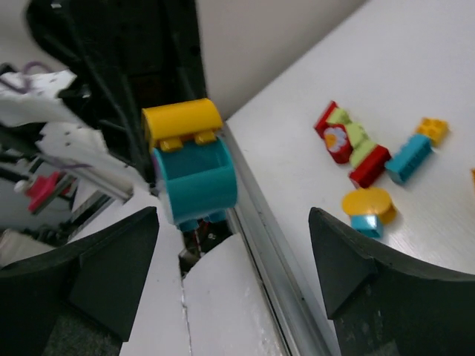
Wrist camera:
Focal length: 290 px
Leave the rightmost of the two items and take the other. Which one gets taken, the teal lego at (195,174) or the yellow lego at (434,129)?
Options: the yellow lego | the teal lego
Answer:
the teal lego
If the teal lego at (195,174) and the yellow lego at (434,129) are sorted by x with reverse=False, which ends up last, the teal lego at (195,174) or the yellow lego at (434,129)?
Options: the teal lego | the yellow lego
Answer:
the yellow lego
